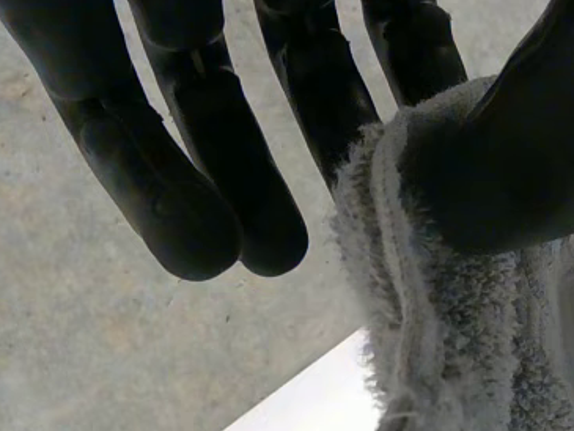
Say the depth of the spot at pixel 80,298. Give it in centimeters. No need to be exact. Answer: 66 cm, roughly.
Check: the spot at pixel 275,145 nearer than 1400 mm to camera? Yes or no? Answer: Yes
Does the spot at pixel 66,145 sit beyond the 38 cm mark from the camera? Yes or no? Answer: Yes
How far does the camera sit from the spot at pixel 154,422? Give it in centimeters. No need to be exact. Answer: 67 cm from the camera.
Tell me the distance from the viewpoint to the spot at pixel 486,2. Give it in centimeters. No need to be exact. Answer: Approximately 79 cm.
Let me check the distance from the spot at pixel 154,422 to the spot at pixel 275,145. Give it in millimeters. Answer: Somewhere around 331 mm.
